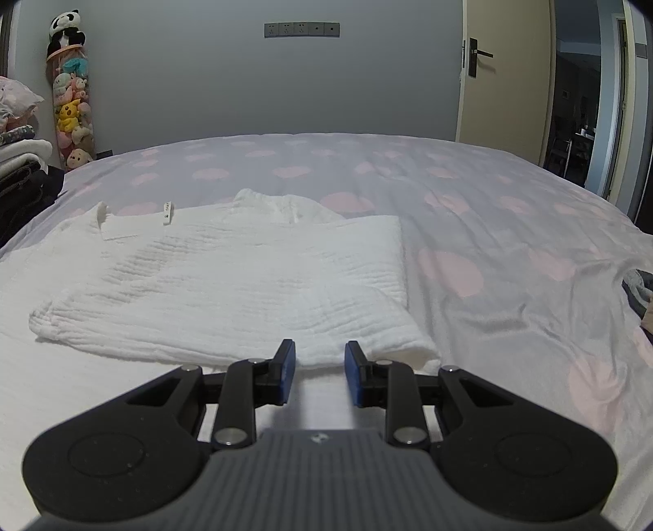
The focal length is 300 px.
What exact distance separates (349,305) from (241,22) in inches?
70.27

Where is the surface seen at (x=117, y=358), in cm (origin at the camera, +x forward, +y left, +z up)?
(16.7, 13.9, -5.4)

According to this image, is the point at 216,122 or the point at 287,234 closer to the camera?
the point at 287,234

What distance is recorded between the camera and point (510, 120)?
1433mm

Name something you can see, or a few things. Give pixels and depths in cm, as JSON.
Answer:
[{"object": "polka-dot bed", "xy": [469, 229], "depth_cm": 33.7}]

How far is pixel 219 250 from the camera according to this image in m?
0.285

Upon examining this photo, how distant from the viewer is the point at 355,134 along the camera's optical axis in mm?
915

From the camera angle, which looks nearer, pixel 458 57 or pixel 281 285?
pixel 281 285

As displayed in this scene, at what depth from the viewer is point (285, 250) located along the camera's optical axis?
284mm

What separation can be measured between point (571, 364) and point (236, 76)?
5.851 ft

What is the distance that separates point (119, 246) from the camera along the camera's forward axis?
28.6 centimetres

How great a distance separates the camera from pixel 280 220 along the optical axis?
13.33 inches

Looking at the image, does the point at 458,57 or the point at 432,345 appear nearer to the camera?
the point at 432,345

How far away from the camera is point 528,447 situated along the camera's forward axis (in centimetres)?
4.7

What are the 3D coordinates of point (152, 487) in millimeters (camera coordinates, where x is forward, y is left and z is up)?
(39, 31, -37)

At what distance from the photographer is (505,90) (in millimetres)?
1331

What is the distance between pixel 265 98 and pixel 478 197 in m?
1.414

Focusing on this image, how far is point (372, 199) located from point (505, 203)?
0.232 m
